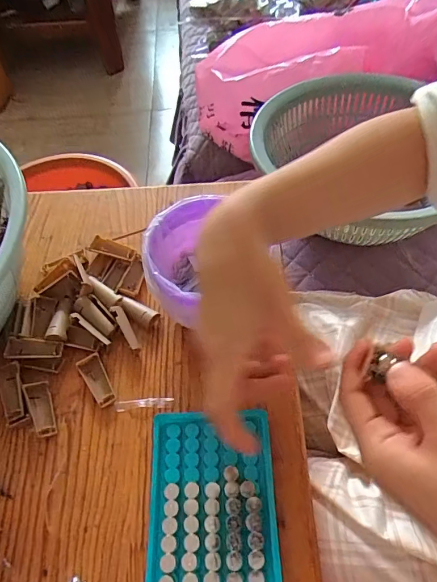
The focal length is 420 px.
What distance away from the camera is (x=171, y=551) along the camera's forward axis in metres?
0.299

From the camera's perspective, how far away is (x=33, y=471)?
1.138 feet

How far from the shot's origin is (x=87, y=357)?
0.391 m

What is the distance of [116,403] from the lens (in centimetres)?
37.1

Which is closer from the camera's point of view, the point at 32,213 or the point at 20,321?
the point at 20,321

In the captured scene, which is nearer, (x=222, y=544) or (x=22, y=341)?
(x=222, y=544)

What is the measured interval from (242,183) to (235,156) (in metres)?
0.217

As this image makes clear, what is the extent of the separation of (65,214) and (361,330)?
14.17 inches

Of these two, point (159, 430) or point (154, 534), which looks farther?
point (159, 430)

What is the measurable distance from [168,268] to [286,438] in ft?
0.631

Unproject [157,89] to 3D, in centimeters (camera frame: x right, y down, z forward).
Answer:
(-23.0, -75.7, 157.2)

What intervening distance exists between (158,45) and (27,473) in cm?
180.6

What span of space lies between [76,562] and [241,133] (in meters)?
0.603

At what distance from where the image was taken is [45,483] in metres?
0.340

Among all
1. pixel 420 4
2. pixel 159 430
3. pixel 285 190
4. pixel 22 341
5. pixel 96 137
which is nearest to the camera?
pixel 285 190

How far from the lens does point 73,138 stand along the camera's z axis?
144.3cm

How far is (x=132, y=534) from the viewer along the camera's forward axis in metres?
0.319

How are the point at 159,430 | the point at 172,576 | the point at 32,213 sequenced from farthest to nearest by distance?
the point at 32,213, the point at 159,430, the point at 172,576

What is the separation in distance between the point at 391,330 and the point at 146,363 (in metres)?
0.245

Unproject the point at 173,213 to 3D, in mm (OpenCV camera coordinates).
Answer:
(-40, -69, 374)

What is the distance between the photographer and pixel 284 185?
0.260m

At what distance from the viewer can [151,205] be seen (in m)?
0.500

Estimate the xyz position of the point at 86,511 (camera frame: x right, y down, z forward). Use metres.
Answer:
(-0.104, 0.174, 0.329)
